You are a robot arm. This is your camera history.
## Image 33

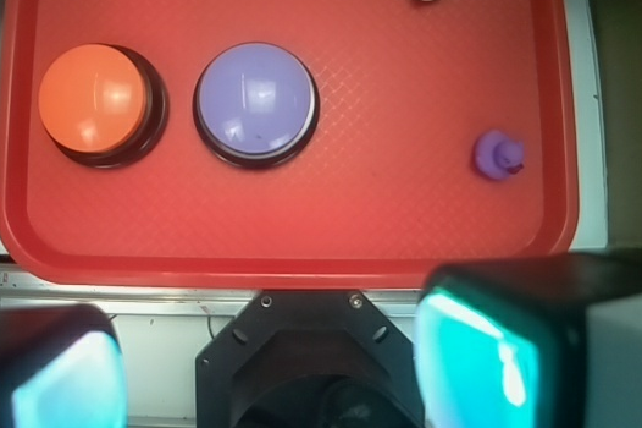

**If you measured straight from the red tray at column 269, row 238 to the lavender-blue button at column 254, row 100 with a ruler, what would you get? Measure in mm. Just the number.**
96

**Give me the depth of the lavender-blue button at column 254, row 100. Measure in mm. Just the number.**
259

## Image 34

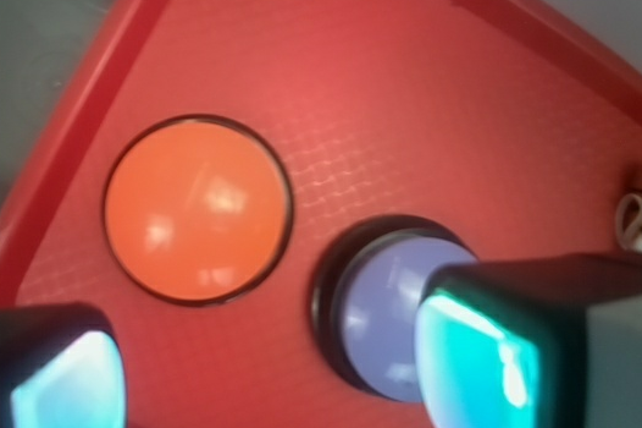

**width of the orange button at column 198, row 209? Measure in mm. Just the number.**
73

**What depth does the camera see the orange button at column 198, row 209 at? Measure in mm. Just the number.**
156

